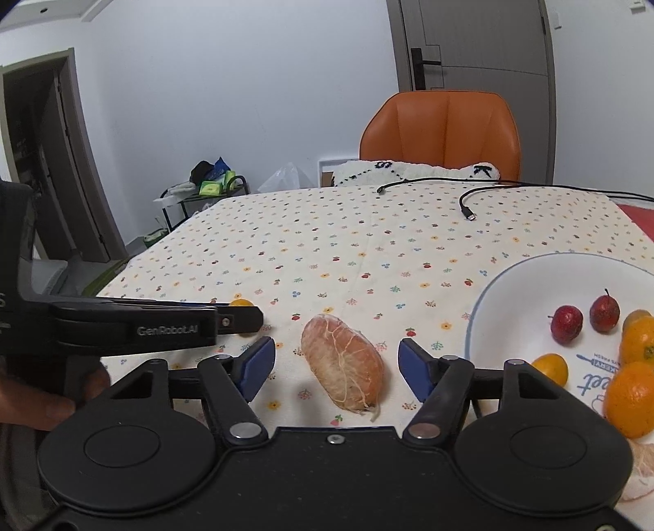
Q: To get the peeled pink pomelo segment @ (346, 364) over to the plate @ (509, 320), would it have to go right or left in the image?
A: right
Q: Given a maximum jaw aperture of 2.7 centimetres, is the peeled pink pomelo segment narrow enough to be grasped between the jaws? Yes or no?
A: no
